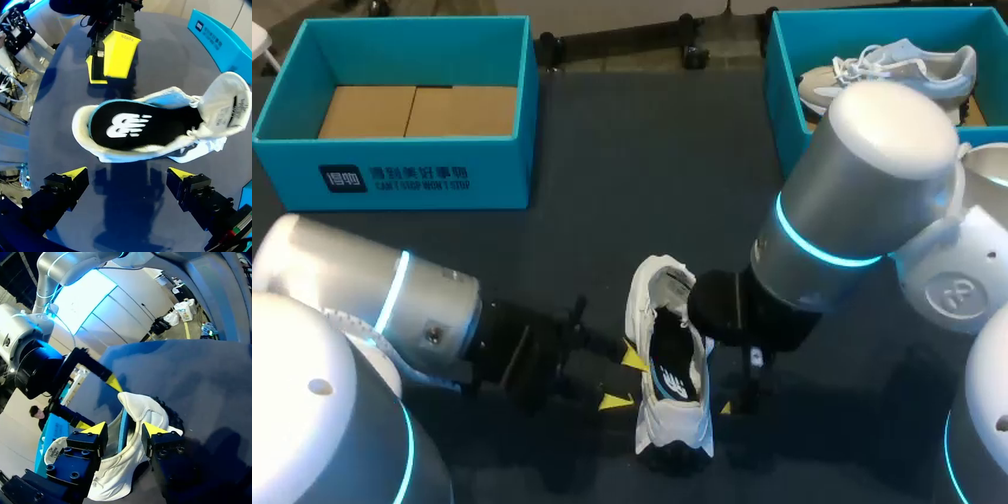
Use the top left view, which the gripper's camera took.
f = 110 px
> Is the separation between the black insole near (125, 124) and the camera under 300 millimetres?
yes
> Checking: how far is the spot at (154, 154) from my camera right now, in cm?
12 centimetres
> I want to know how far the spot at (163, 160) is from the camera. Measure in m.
0.20 metres
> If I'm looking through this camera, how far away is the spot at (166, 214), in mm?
166 millimetres
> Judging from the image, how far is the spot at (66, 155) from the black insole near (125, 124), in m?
0.16 metres
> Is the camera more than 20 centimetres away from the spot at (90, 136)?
no
